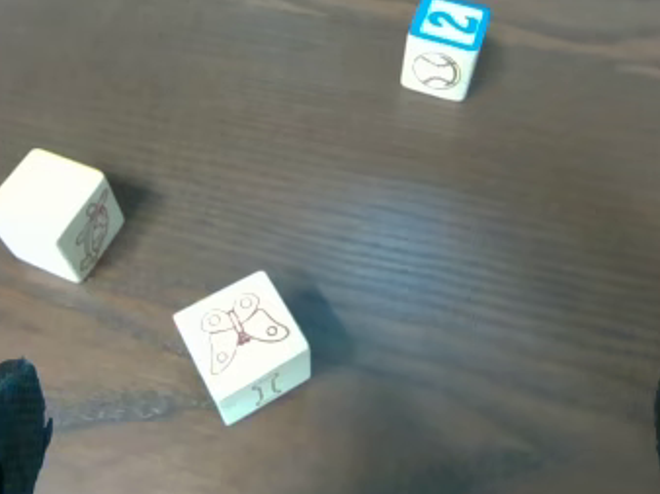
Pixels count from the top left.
If you rotated the image a full 360 degrees, which side of the plain yellow block at pixel (55, 211) would the butterfly block at pixel (241, 344) be on, right or left?

right

A horizontal scan of the image sees the butterfly block at pixel (241, 344) before the plain yellow block at pixel (55, 211). At which edge, right or left, does the scan finish?

left

